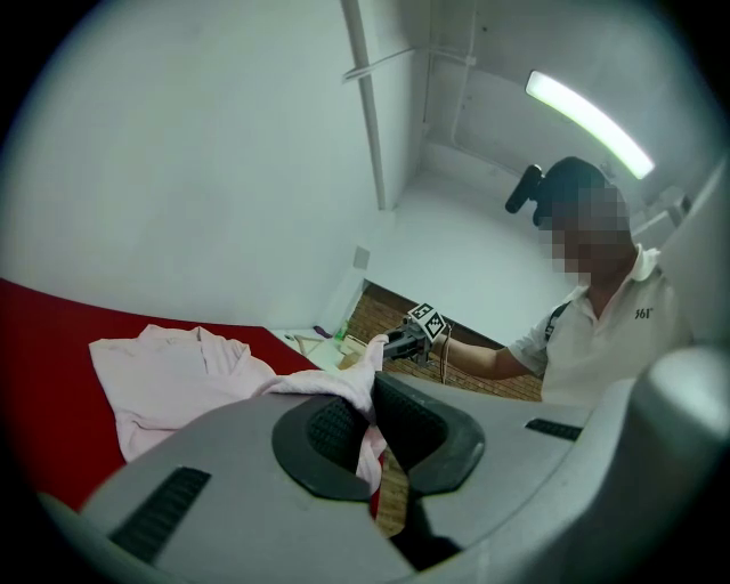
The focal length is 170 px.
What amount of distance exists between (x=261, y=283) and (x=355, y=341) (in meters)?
0.733

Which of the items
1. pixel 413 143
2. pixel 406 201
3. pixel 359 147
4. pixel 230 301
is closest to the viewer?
pixel 230 301

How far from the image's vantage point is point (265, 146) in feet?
1.451

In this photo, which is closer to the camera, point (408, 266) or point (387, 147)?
point (387, 147)

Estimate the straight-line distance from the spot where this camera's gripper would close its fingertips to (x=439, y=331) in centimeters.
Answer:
36.4

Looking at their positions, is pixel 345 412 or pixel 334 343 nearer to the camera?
pixel 345 412

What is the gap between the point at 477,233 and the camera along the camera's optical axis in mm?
1684

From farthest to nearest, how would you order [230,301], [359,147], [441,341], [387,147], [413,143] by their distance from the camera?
[413,143]
[387,147]
[359,147]
[230,301]
[441,341]

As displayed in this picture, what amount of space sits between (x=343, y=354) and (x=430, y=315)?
0.959 metres

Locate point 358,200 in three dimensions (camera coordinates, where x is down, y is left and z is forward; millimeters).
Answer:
(-688, 74, 1226)

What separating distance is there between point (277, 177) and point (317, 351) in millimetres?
923

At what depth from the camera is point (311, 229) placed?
92.5 cm

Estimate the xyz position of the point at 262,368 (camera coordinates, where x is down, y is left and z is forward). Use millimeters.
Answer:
(258, 344, 482)

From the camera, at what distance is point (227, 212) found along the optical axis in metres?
0.458

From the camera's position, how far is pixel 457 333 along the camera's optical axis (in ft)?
5.335

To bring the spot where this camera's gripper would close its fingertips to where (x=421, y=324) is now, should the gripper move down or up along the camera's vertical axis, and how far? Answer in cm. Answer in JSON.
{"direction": "down", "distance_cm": 3.1}

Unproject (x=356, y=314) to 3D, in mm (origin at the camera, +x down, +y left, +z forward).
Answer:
(261, 129, 1837)

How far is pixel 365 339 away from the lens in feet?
5.794

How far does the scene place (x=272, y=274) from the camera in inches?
31.37

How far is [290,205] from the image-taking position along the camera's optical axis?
2.302 ft

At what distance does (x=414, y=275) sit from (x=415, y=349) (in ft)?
4.345

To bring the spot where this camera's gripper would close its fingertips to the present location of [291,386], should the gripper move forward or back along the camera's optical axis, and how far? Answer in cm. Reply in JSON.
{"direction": "back", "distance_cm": 3.0}

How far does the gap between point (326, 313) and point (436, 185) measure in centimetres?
198.4

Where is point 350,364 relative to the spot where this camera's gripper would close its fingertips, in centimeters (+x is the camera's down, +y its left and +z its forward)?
(35.7, 10.5, 79.1)

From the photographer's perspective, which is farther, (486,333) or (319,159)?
(486,333)

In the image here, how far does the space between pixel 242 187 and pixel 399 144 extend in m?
1.331

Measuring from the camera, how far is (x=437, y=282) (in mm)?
1638
